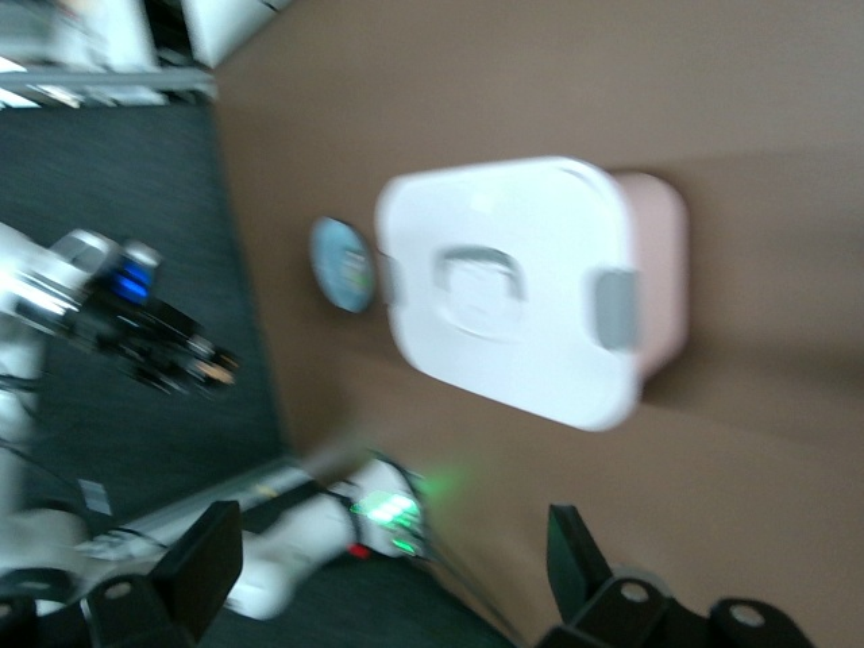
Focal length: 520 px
Operator: how should u move the fingers to reach the box near (520, 304) (side, height, depth)
a: right: 3.6 in / down: 1.7 in / forward: 12.9 in
b: right: 3.6 in / up: 1.7 in / forward: 12.9 in
c: left: 3.6 in / down: 1.7 in / forward: 12.9 in
d: left: 3.6 in / up: 1.7 in / forward: 12.9 in
Robot: b
